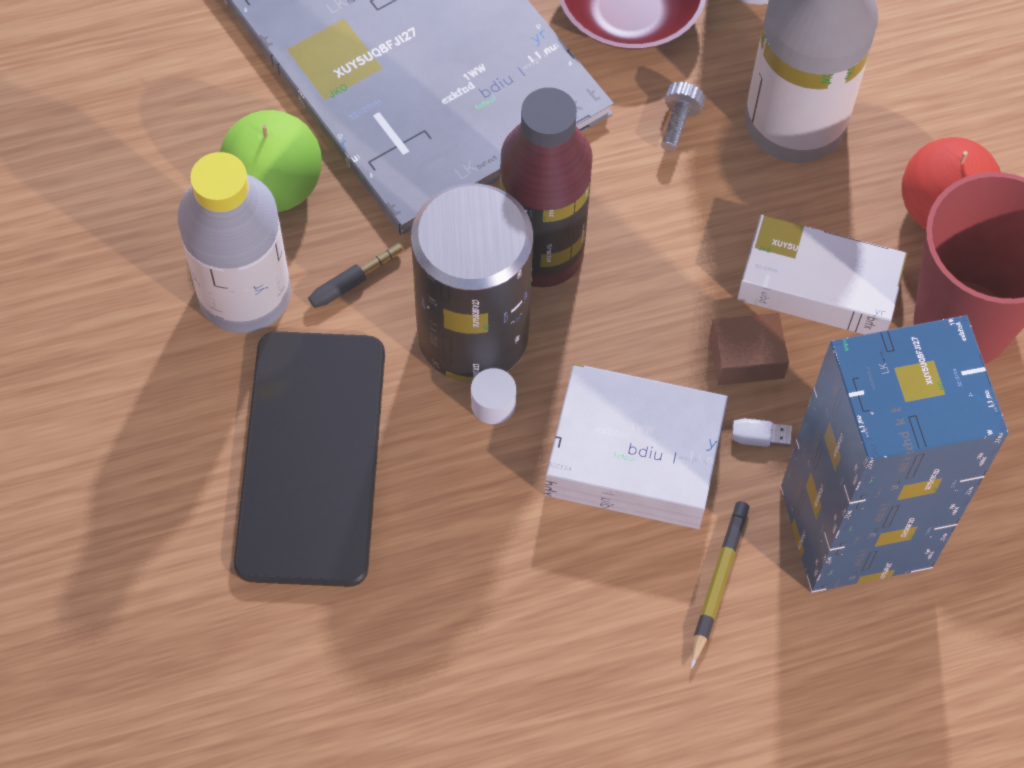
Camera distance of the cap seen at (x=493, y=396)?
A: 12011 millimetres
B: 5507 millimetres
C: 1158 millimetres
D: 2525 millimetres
C
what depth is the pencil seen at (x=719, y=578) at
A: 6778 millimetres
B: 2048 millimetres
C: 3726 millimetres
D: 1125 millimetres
D
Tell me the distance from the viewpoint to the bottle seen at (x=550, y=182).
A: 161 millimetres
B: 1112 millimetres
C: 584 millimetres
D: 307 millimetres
B
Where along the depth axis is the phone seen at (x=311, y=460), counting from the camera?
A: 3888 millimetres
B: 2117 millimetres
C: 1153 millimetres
C
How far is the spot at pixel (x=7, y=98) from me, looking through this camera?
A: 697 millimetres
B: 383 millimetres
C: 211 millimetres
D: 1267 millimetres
D
